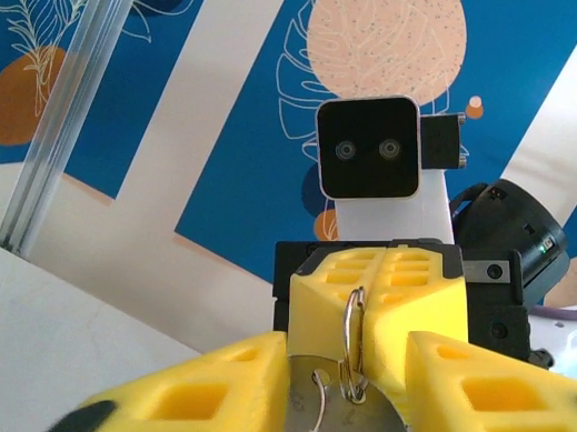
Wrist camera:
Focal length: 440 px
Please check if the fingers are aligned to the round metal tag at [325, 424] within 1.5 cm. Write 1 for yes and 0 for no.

0

